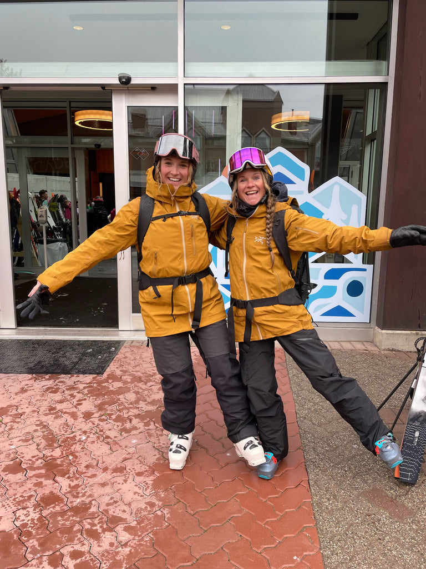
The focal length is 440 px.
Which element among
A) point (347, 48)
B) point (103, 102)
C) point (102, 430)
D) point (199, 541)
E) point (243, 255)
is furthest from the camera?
point (103, 102)

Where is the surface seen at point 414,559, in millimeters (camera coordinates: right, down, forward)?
(966, 1320, 2098)

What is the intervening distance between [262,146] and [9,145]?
7563 millimetres

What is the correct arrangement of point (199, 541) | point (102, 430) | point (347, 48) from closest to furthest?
point (199, 541) → point (102, 430) → point (347, 48)

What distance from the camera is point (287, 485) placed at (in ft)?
8.69

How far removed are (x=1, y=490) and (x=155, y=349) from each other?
4.00 ft

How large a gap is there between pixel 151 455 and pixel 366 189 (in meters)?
3.88

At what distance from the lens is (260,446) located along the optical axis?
270cm

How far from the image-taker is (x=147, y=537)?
88.1 inches

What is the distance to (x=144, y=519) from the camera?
7.76 ft

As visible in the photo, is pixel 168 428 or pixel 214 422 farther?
pixel 214 422

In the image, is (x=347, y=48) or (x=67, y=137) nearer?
(x=347, y=48)

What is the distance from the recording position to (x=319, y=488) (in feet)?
8.63

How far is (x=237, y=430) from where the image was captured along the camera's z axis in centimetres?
273

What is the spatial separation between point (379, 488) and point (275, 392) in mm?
820

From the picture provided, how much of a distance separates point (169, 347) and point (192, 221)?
0.79 m

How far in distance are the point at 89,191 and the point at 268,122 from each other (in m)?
8.98

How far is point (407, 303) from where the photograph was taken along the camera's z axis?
492cm

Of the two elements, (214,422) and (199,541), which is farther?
(214,422)

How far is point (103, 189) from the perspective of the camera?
51.1 ft

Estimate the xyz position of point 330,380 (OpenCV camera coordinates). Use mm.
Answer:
(690, 564, 2557)

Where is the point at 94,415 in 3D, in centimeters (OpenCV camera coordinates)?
(-95, 105, 350)

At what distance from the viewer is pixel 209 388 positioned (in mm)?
4047
